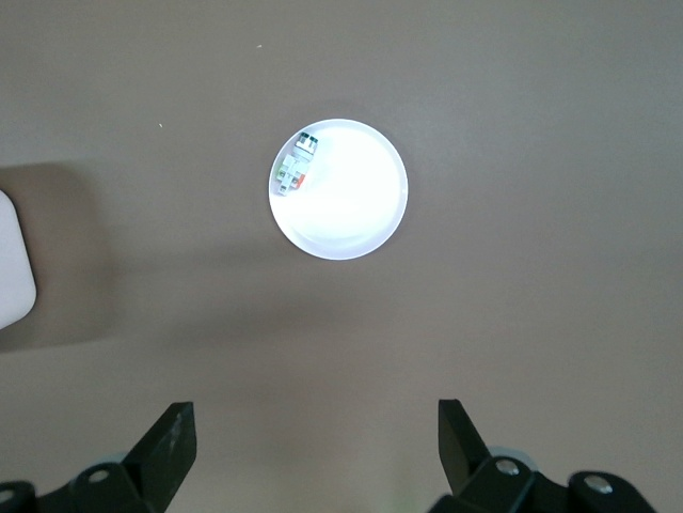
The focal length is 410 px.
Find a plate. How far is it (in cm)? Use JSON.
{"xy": [345, 211], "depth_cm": 56.8}
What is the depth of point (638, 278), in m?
0.588
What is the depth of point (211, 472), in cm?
64.0
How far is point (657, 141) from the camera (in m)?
0.555
